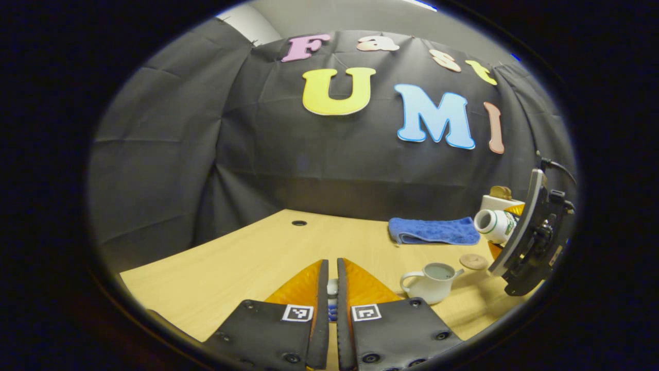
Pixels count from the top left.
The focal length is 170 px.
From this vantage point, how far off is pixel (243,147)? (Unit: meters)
0.753 m.
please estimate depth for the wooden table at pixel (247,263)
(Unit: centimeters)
30.5 cm.
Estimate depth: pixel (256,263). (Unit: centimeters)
31.5 cm.
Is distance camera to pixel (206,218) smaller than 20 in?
No.
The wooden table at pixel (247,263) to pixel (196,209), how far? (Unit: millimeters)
634 mm.
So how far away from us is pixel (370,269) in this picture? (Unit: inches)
13.4 in.
